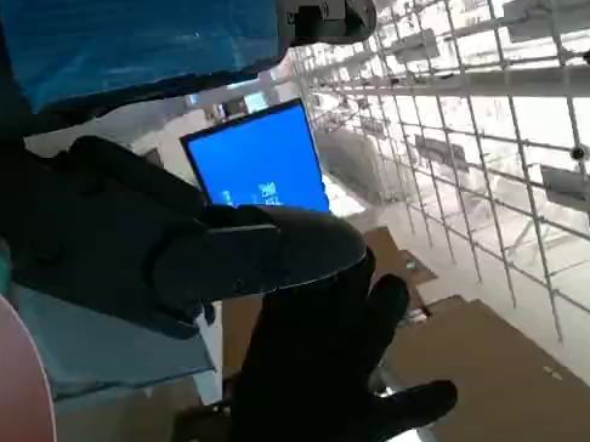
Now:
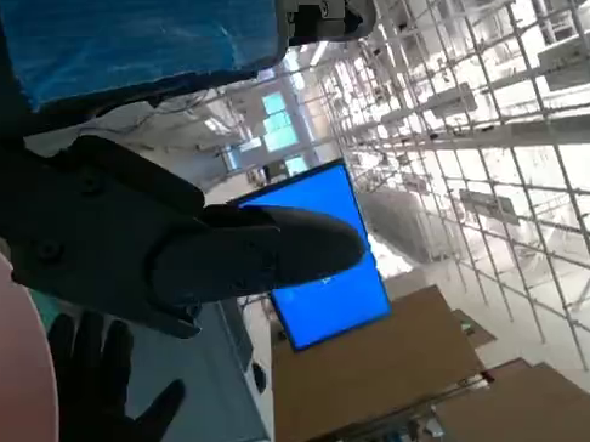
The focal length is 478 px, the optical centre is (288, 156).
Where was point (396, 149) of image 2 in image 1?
[356, 93]
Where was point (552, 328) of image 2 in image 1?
[489, 269]
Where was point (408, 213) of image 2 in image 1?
[364, 156]
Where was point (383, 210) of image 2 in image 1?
[339, 152]
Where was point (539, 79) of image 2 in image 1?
[502, 30]
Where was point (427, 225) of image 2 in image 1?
[382, 168]
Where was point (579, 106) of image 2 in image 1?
[537, 59]
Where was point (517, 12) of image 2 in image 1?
out of view
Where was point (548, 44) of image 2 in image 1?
out of view
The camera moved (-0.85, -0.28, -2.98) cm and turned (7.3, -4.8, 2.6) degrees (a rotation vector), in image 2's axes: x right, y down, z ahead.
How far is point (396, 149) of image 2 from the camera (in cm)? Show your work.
In image 1: (356, 93)
Lens distortion: small
Corrected for the turn = (356, 93) rotated by (-7.3, 4.8, -2.6) degrees = (395, 150)
Disparity in x = 395 − 396 = -1 px, too small to triangulate
Estimated depth ≈ 636.8 cm
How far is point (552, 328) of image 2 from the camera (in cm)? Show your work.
In image 1: (489, 269)
Lens distortion: small
Corrected for the turn = (489, 269) rotated by (-7.3, 4.8, -2.6) degrees = (554, 331)
Disparity in y = 331 − 328 = 3 px, too small to triangulate
Estimated depth ≈ 430.2 cm
